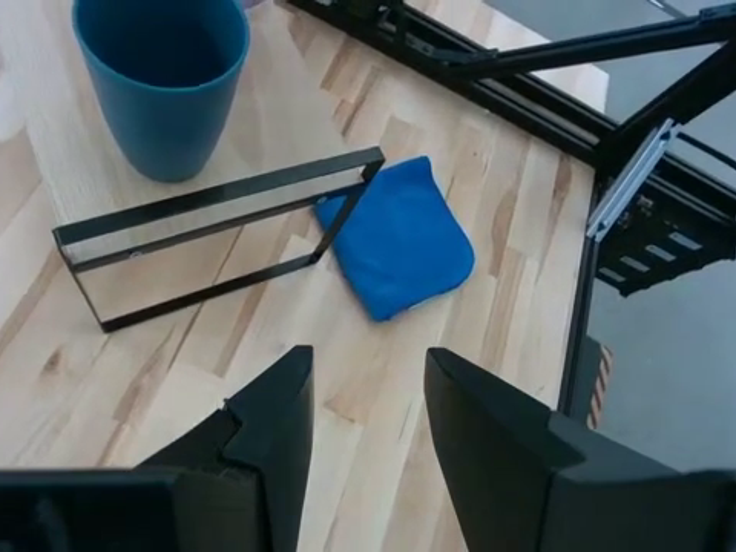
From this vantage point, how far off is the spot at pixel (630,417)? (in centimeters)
161.2 cm
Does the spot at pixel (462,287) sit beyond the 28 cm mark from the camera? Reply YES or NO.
YES
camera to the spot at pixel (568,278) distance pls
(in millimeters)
591 mm
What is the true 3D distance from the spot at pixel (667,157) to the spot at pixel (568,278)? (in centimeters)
23.0 cm
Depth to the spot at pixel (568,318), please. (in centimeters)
57.0 cm
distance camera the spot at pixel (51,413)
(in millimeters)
357 mm
